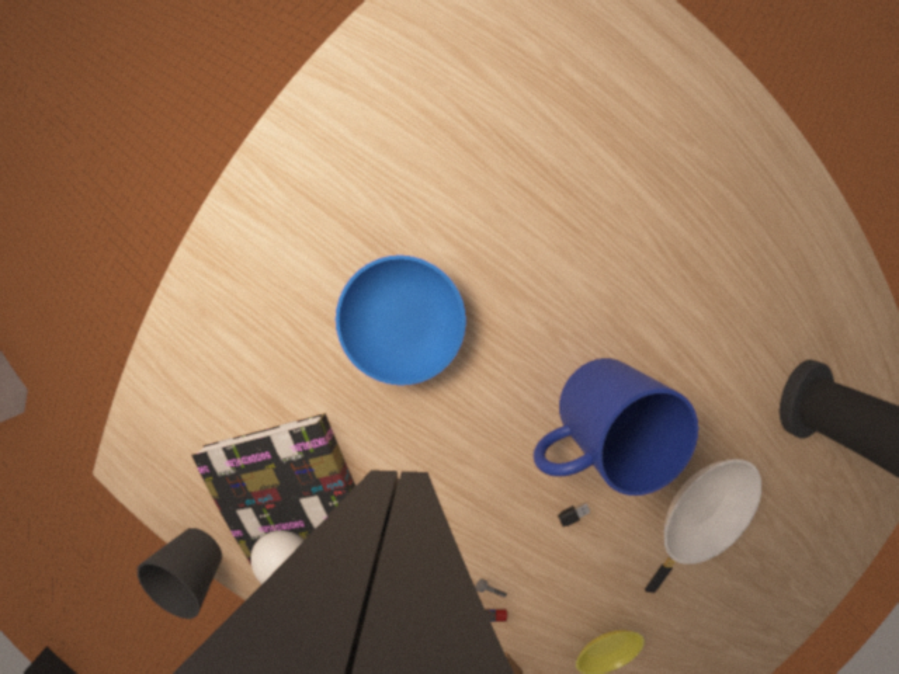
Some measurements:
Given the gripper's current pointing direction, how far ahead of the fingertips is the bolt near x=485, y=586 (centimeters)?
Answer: 23 centimeters
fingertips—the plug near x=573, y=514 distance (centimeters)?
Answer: 31 centimeters
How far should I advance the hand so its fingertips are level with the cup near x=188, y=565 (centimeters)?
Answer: 18 centimeters
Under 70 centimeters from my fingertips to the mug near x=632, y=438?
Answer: Yes
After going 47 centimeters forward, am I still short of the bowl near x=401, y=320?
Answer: No
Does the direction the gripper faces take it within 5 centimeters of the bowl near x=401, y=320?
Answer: Yes
